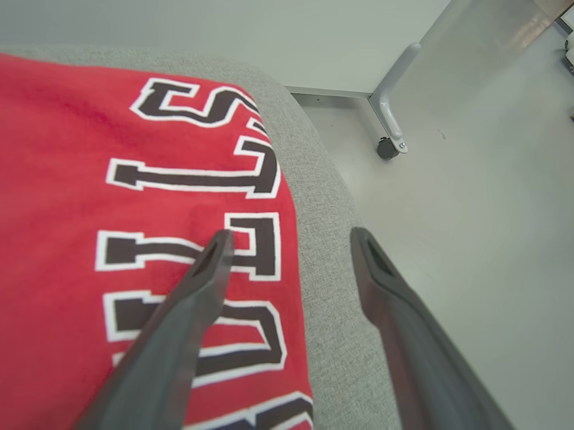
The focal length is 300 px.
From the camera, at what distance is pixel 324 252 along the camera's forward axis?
0.194 meters

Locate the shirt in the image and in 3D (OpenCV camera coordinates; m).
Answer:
(6, 178), at (-0.084, -0.011, 0.083)

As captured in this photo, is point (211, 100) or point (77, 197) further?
point (211, 100)

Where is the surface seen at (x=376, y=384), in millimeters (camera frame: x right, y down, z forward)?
(50, 95, 165)

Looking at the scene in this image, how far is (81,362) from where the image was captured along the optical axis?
0.070 meters

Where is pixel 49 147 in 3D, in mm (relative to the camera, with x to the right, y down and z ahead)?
(-78, -22, 93)

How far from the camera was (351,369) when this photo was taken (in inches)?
6.53

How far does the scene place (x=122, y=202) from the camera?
9.4 centimetres

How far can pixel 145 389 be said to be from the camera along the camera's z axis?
5.4cm

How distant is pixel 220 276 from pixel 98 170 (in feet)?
0.185

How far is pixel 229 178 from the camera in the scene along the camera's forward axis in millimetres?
114

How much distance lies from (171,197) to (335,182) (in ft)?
0.506

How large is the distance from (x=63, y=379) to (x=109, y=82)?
10.5 centimetres

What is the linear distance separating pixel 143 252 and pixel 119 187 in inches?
1.02

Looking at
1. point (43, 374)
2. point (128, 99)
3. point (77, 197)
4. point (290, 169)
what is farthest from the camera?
point (290, 169)

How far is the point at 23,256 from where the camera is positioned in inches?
2.94

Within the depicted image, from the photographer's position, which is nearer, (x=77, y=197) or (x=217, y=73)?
(x=77, y=197)

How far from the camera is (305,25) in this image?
604 millimetres
